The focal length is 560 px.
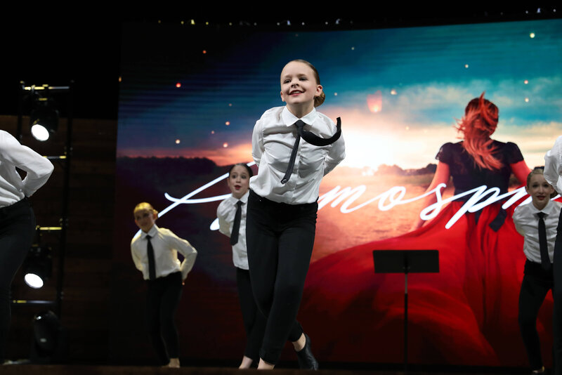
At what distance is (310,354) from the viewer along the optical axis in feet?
9.19

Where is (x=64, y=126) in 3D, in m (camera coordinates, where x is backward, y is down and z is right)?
(-6.63, -0.72, -2.56)

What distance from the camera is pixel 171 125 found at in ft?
20.0

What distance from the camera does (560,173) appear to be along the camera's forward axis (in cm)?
252

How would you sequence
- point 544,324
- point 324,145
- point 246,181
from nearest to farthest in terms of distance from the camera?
point 324,145, point 246,181, point 544,324

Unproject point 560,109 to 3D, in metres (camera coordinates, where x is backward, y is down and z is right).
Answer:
(-5.63, -0.79, 2.82)

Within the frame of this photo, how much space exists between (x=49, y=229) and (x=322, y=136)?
13.2ft

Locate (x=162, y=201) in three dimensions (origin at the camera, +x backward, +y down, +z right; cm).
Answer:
(-601, 15, -127)

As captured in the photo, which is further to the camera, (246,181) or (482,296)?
(482,296)

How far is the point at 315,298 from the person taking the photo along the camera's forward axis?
227 inches

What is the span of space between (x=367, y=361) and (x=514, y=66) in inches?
132

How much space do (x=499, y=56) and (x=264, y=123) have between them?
163 inches

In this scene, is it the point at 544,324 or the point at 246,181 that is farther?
the point at 544,324

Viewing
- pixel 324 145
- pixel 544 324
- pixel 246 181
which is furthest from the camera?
pixel 544 324

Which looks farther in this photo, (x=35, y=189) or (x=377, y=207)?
(x=377, y=207)

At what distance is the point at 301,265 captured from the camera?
2336 mm

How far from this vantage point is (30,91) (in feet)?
18.6

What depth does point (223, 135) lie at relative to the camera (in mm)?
6023

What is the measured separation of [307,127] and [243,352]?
397 cm

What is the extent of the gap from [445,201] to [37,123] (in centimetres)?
411

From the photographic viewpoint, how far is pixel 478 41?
5.81m

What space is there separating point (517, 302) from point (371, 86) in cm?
263

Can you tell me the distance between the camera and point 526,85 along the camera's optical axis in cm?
569
